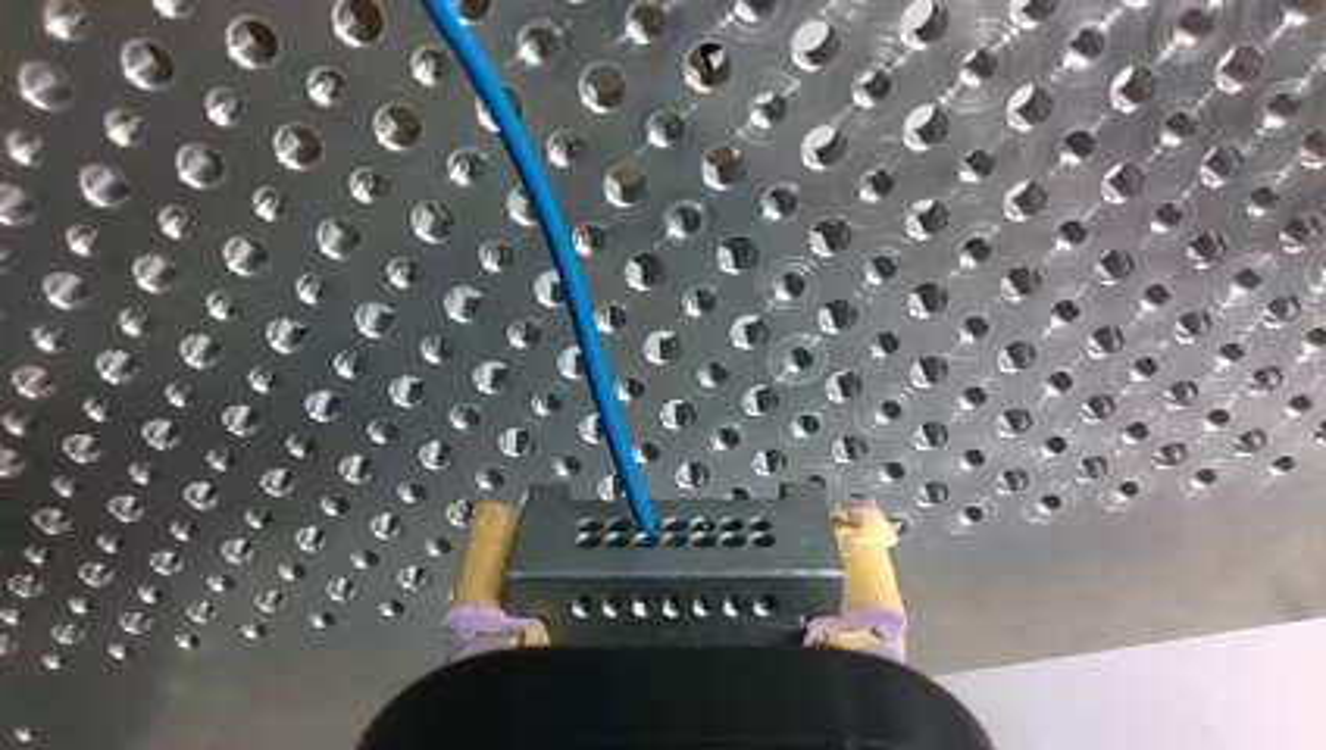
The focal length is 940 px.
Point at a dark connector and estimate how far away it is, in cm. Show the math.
Pixel: (673, 579)
Edge pixels: (508, 565), (839, 565)
Apparent span = 839 - 508 = 331 px
Actual span ≈ 3.9 cm
Depth = focal length * actual span / apparent span = 940 * 3.9 / 331 = 11.1 cm
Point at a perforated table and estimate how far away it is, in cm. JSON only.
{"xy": [1014, 314], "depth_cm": 21.1}
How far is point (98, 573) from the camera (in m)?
0.25
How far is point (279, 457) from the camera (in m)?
0.23
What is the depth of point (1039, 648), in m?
0.28
